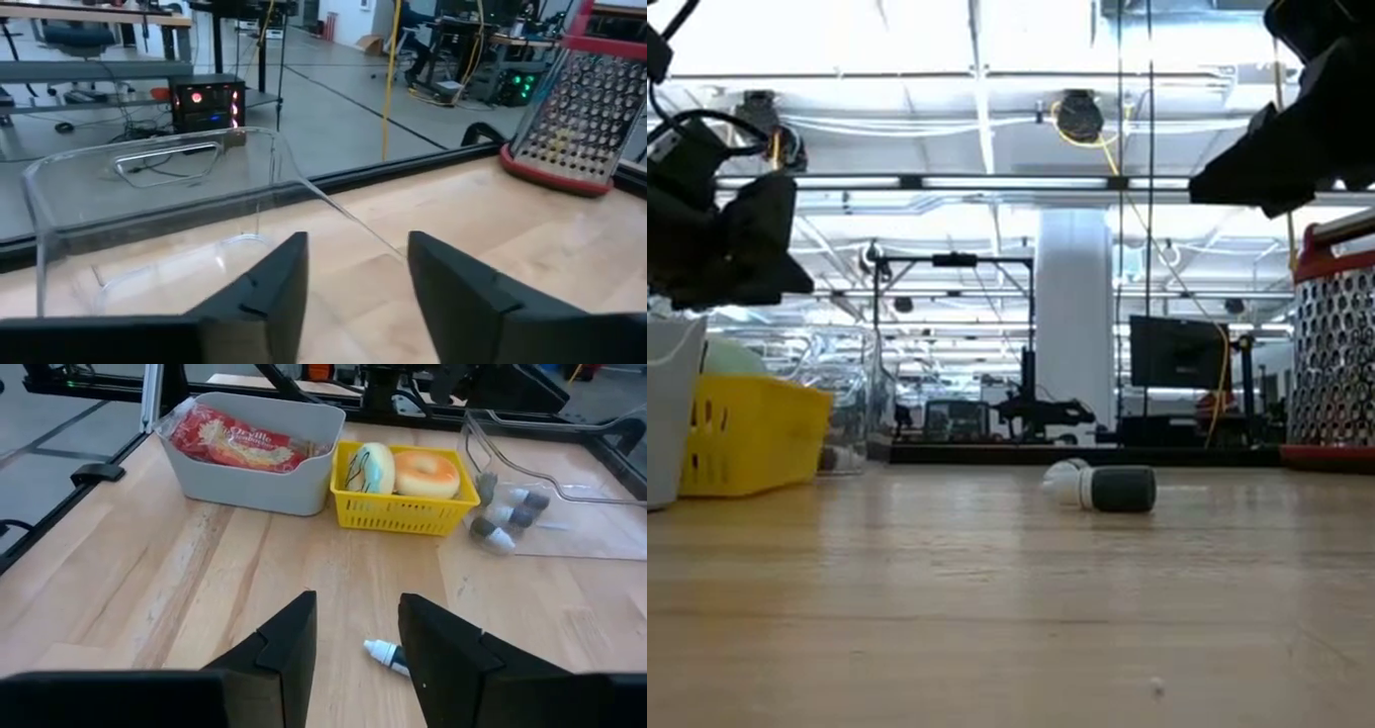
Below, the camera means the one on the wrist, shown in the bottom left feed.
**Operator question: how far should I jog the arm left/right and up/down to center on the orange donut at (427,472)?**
The sideways and vertical offset from the gripper's axis to the orange donut at (427,472) is 9.9 centimeters to the right and 0.8 centimeters up.

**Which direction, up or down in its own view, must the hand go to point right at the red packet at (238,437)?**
As shown by the wrist cam, the gripper reaches the red packet at (238,437) in aim by moving up.

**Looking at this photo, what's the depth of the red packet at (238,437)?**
The camera sees the red packet at (238,437) at a depth of 39.3 centimeters.

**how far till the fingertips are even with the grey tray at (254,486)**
Counting only the direction the gripper points, the grey tray at (254,486) is ahead of the jaw tips by 26.8 centimeters.

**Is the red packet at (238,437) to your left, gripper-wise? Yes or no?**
yes

